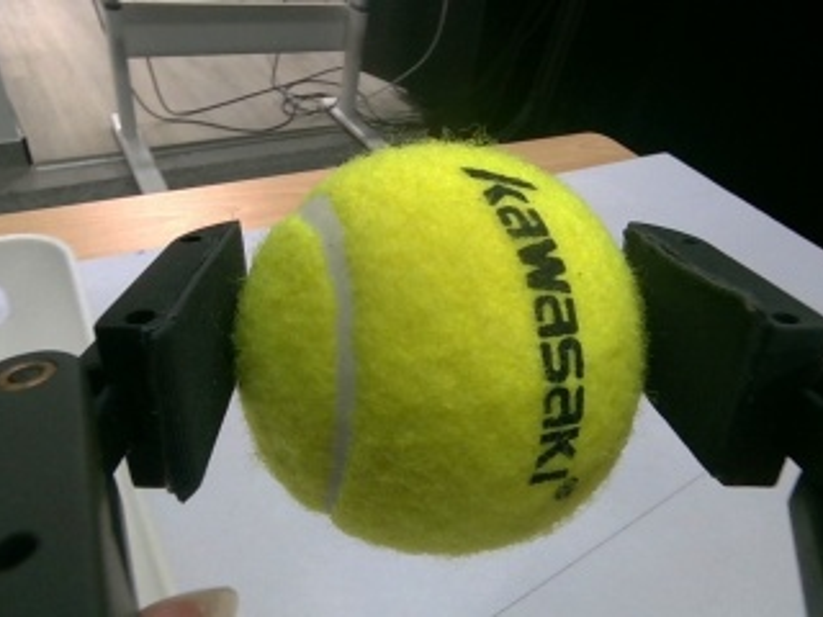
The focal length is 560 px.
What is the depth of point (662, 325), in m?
0.097
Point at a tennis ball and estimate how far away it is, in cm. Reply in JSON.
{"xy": [438, 340], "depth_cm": 7.6}
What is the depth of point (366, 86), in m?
2.434
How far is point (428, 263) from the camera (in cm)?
7.8
